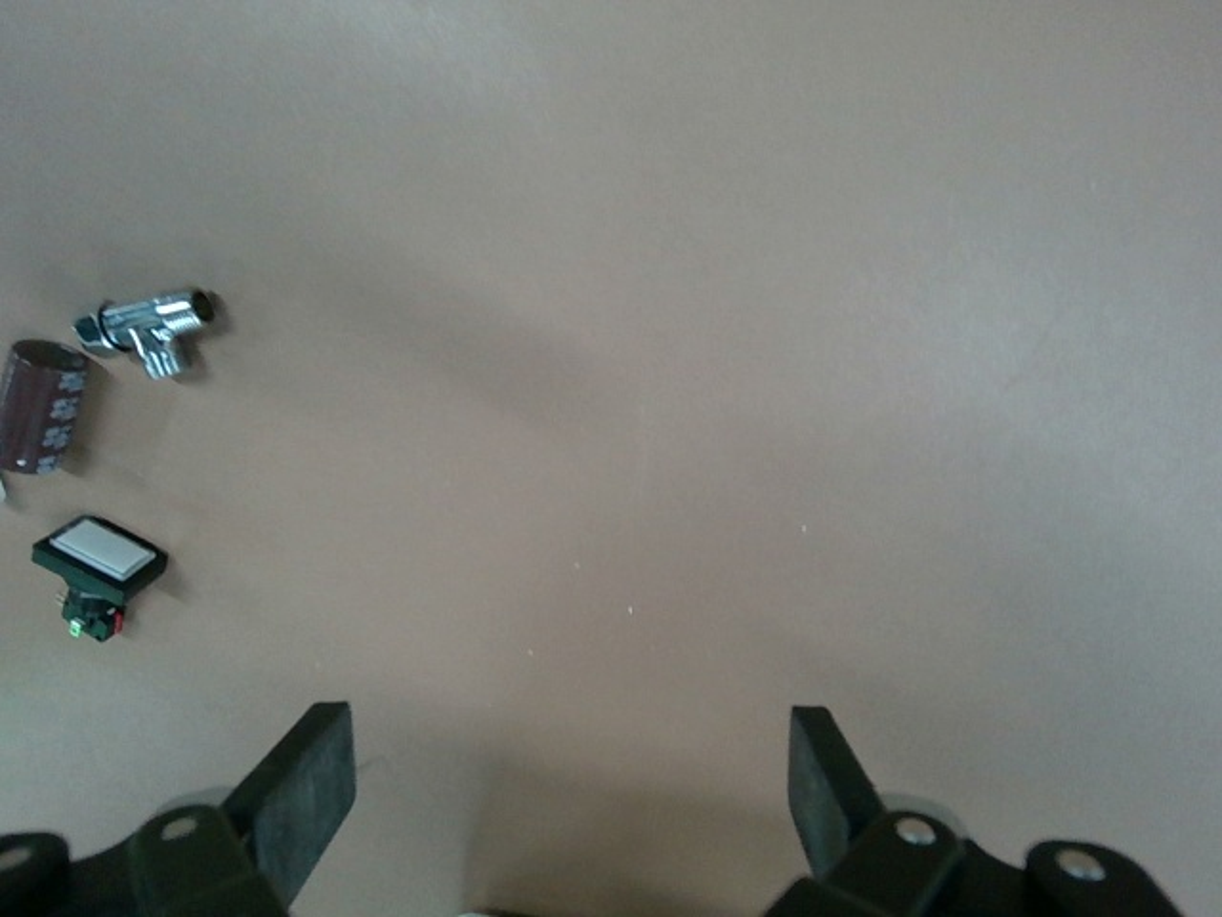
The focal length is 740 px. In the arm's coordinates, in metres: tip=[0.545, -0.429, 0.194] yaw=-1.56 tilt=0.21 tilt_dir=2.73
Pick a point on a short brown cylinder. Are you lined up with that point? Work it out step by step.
Short brown cylinder: at (44, 373)
Spot straight below the gripper: (630, 482)
Gap right in the picture: about -0.271 m
Gap up in the picture: about 0.060 m
Picture right, in the arm's axes = (cos(yaw), sin(yaw)) = (cos(-1.56), sin(-1.56)) = (0.011, -1.000)
Picture up, in the arm's axes = (-sin(yaw), cos(yaw)) = (1.000, 0.011)
Move = gap right * picture right + gap up * picture up = -0.271 * (0.011, -1.000) + 0.060 * (1.000, 0.011) = (0.057, 0.272) m
Target = tip + move = (0.545, -0.429) + (0.057, 0.272) = (0.602, -0.157) m
Distance to move = sqrt(0.057^2 + 0.272^2) = 0.278 m
Lined up (within 0.02 m)? 0.278 >= 0.02, so no
